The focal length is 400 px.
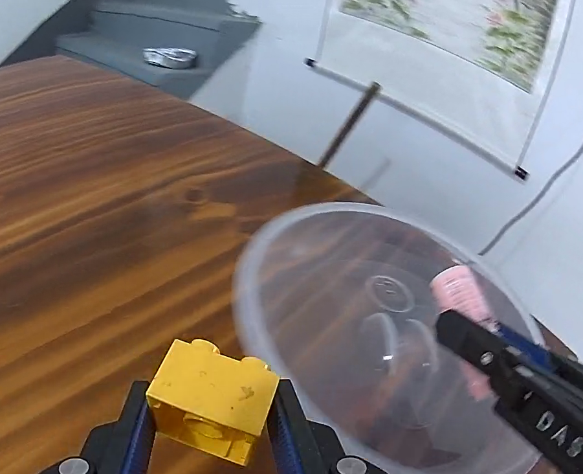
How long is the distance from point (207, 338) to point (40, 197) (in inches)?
7.48

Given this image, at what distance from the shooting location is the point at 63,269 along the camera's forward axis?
222 millimetres

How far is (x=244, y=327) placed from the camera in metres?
0.18

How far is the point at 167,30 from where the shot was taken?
1376 mm

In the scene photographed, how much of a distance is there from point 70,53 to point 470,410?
195.1cm

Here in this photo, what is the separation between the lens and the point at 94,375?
17.2cm

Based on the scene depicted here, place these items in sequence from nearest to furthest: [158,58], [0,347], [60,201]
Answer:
[0,347]
[60,201]
[158,58]

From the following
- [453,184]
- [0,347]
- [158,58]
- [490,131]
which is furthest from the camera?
[158,58]

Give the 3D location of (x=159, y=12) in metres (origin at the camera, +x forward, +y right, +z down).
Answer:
(1.386, -0.481, -0.943)

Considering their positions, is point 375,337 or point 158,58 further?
point 158,58

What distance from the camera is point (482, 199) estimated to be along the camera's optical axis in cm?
108.2

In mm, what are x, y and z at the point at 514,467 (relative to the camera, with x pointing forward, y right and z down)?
(158, 125, 111)

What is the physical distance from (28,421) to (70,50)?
6.167 ft

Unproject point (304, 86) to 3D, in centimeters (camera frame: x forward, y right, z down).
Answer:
(134.3, 6.4, -53.2)

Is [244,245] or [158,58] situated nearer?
[244,245]

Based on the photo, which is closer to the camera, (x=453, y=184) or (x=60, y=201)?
(x=60, y=201)

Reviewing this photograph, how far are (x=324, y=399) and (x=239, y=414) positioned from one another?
120mm

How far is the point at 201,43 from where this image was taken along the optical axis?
1308 mm

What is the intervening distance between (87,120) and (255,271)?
1.065 ft

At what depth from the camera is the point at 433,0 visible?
3.116 feet

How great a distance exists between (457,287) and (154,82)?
1.26m

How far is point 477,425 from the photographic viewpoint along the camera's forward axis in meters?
0.21

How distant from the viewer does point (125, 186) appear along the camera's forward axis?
1.024 feet
